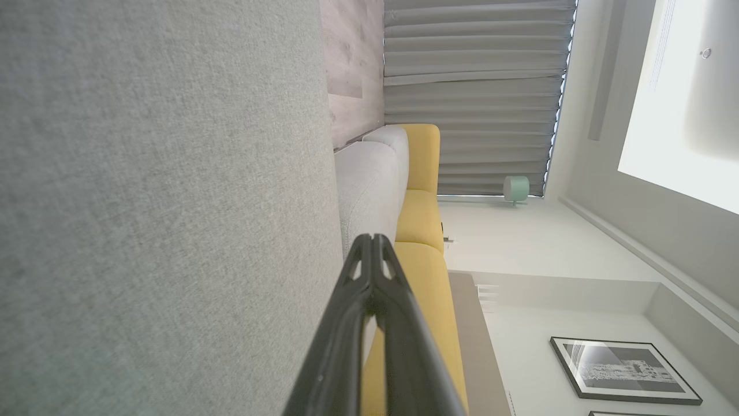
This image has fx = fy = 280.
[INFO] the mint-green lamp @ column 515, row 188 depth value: 308 centimetres.
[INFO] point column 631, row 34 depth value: 243 centimetres.
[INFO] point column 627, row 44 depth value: 247 centimetres.
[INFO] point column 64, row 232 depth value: 8 centimetres.
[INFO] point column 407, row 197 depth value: 256 centimetres.
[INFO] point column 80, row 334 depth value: 9 centimetres.
